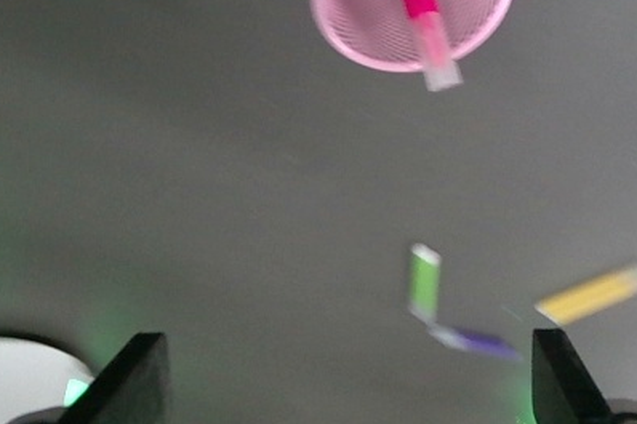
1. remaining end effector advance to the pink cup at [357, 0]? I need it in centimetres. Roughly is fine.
I'd say 16 centimetres.
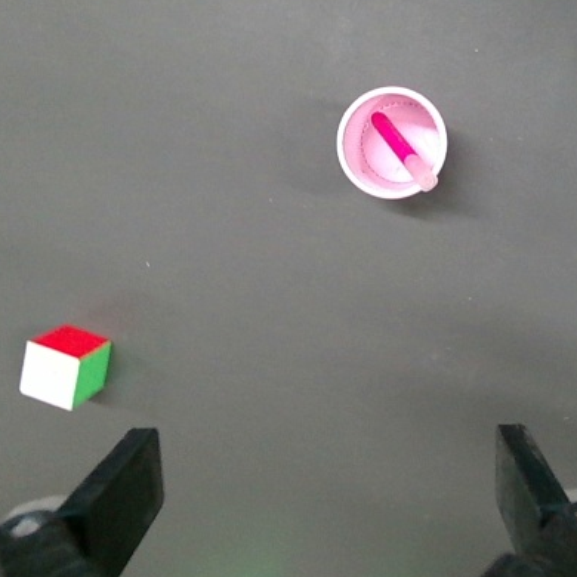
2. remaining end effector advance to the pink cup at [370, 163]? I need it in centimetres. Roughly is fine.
I'd say 39 centimetres.
